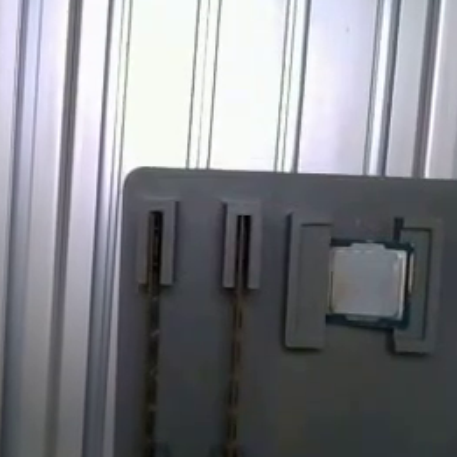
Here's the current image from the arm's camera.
**What would you say the width of the processor chip is?**
1.3 in.

